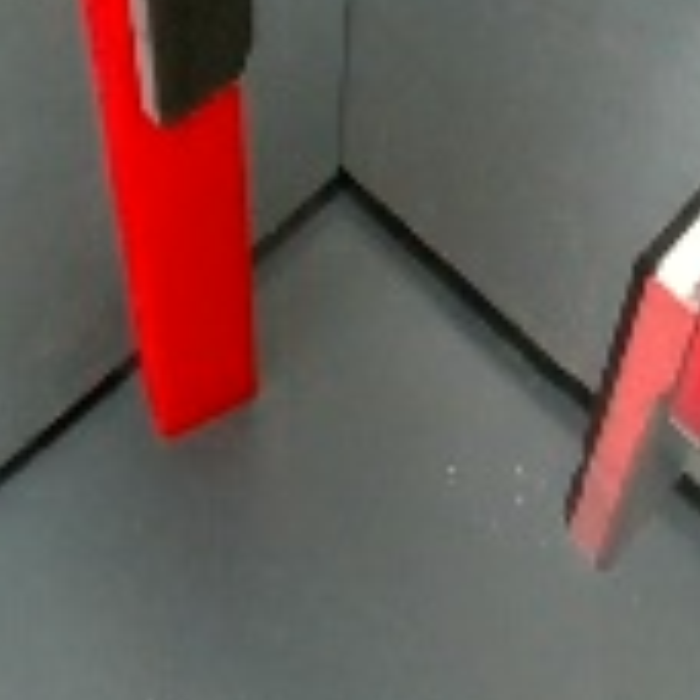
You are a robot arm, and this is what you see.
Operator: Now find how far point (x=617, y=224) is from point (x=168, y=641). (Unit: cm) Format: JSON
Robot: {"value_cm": 19.5}
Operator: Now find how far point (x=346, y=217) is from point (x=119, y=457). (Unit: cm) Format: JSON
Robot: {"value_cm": 12.8}
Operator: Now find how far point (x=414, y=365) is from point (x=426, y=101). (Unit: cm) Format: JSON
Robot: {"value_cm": 8.4}
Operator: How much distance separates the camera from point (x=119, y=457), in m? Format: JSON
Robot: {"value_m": 0.348}
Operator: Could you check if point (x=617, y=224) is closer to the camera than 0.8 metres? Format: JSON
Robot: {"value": true}
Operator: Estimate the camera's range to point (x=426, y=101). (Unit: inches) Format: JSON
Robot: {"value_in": 15.8}
